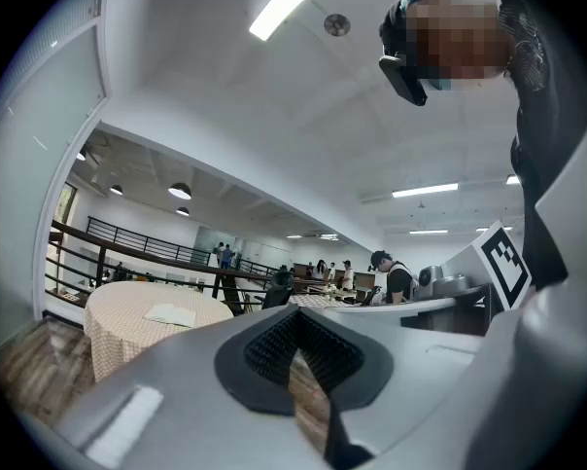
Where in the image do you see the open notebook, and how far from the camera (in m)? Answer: (170, 316), 0.69 metres
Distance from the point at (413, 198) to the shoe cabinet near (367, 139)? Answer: I can't tell, because I don't see any shoe cabinet.
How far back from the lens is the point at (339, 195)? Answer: Maybe 3.82 metres.
